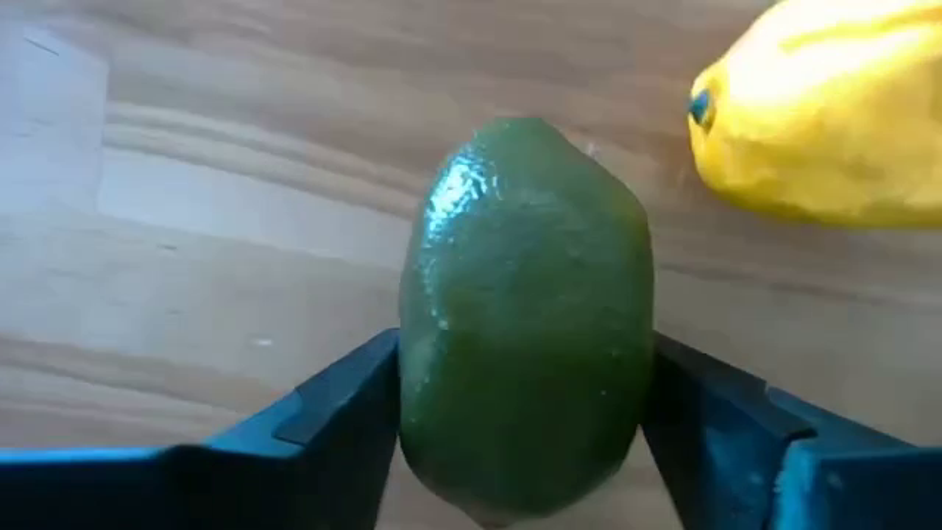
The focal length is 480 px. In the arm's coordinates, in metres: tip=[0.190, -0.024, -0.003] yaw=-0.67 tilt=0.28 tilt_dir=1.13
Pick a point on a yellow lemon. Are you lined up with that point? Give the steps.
Yellow lemon: pixel (816, 118)
Spot straight below the gripper: (526, 347)
Offset right in the picture: about 0.048 m
Offset up in the picture: about 0.046 m
Picture right, in the arm's axes = (cos(yaw), sin(yaw)) = (cos(-0.67), sin(-0.67)) = (0.784, -0.621)
Picture up, in the arm's axes = (-sin(yaw), cos(yaw)) = (0.621, 0.784)
Move = offset right * picture right + offset up * picture up = 0.048 * (0.784, -0.621) + 0.046 * (0.621, 0.784) = (0.066, 0.006) m
New position = tip + move = (0.190, -0.024) + (0.066, 0.006) = (0.256, -0.018) m
Distance to move = sqrt(0.066^2 + 0.006^2) = 0.066 m
Lined up (within 0.02 m)? 0.066 >= 0.02, so no
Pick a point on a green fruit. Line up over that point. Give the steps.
Green fruit: pixel (527, 277)
Spot straight below the gripper: (526, 347)
Offset right in the picture: about -0.001 m
Offset up in the picture: about 0.020 m
Picture right, in the arm's axes = (cos(yaw), sin(yaw)) = (cos(-0.67), sin(-0.67)) = (0.784, -0.621)
Picture up, in the arm's axes = (-sin(yaw), cos(yaw)) = (0.621, 0.784)
Move = offset right * picture right + offset up * picture up = -0.001 * (0.784, -0.621) + 0.020 * (0.621, 0.784) = (0.012, 0.016) m
New position = tip + move = (0.190, -0.024) + (0.012, 0.016) = (0.202, -0.008) m
Distance to move = sqrt(0.012^2 + 0.016^2) = 0.02000 m
Lined up already (within 0.02 m)? 0.02000 >= 0.02, so no
